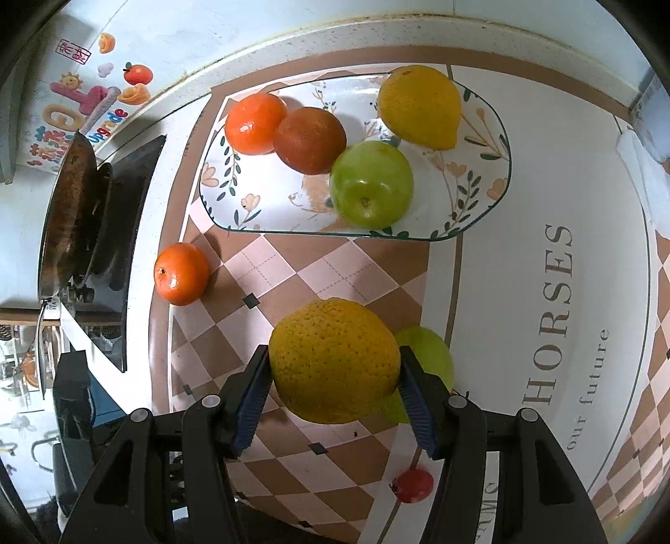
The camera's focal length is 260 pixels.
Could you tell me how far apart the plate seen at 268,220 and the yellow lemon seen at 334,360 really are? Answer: Straight line: 150 mm.
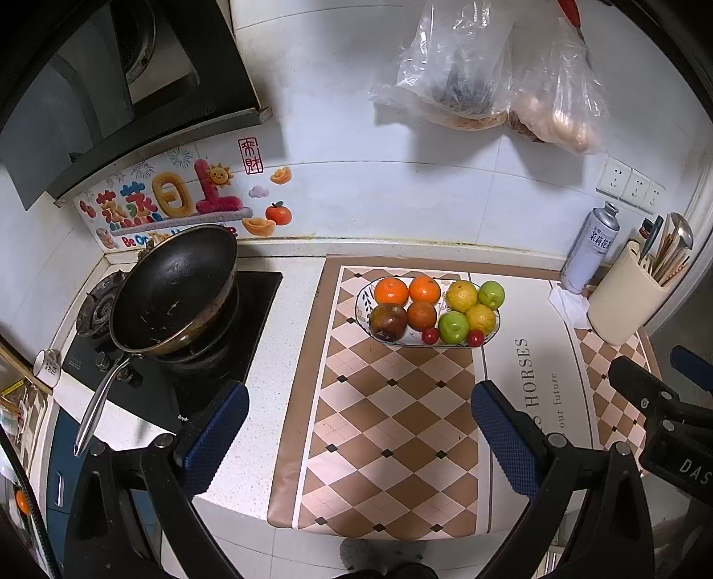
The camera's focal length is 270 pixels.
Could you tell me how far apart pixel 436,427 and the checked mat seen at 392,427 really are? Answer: Straight line: 69 mm.
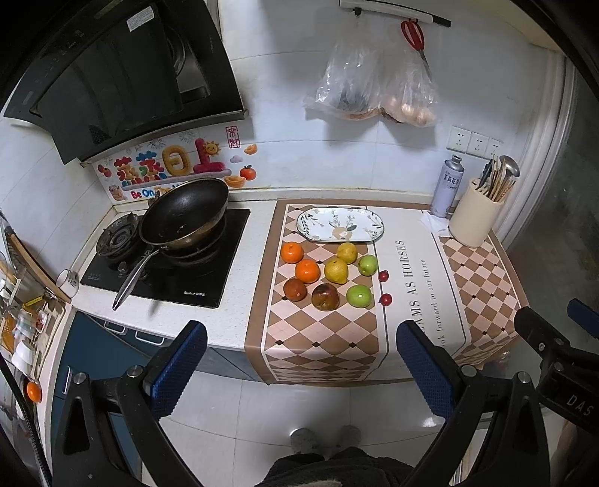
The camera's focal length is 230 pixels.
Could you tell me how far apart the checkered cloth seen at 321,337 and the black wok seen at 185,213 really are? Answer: Straight line: 599 mm.
